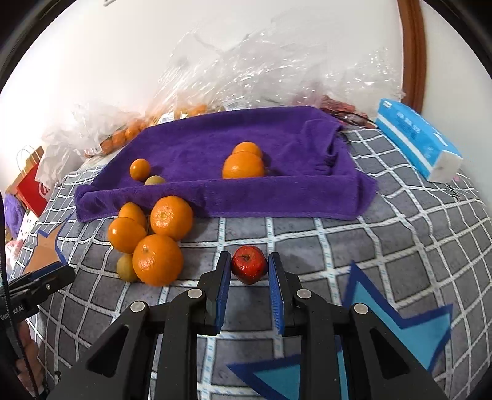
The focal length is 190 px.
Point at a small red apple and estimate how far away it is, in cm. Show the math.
Position in the image: (248, 268)
Edges: (235, 251), (262, 277)
Size in the image = √((262 − 235)² + (277 − 251)²) = 37 px
Real size ≈ 2.2 cm
Distance = focal length × real size / size in the image = 190 × 2.2 / 37 = 11.3 cm
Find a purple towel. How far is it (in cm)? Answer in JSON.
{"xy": [199, 144], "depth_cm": 28.8}
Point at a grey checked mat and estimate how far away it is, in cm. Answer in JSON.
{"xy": [399, 215], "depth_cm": 13.8}
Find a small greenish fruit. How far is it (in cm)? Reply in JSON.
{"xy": [126, 267], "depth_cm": 12.7}
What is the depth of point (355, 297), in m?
0.106
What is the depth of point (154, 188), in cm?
16.6
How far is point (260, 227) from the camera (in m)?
0.163
